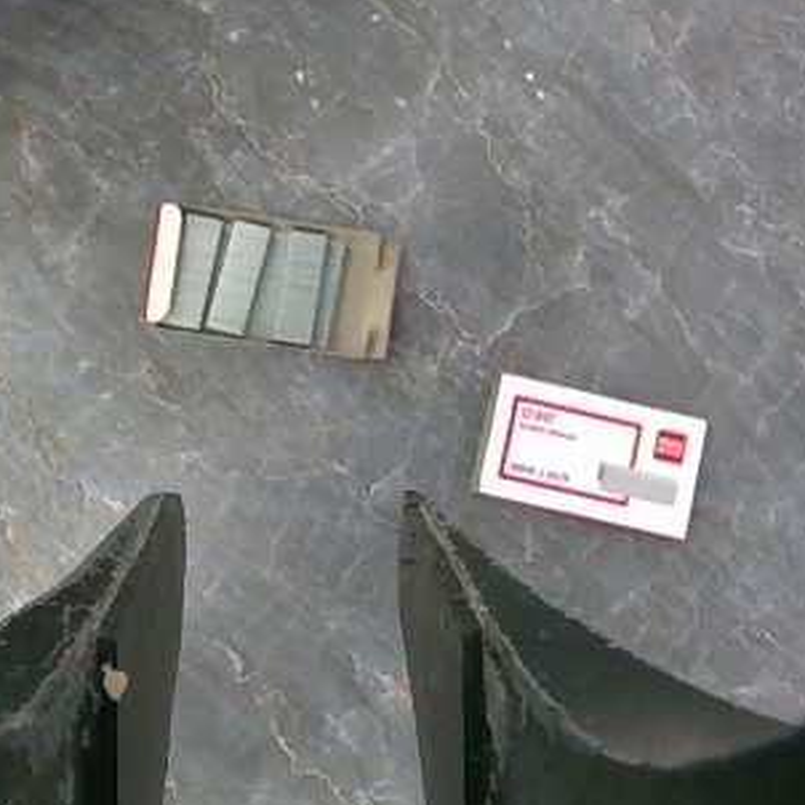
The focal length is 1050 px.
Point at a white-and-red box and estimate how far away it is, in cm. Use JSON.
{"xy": [566, 449], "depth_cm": 33.0}
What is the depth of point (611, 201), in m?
0.349
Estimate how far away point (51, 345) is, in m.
0.334
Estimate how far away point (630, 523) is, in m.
0.330
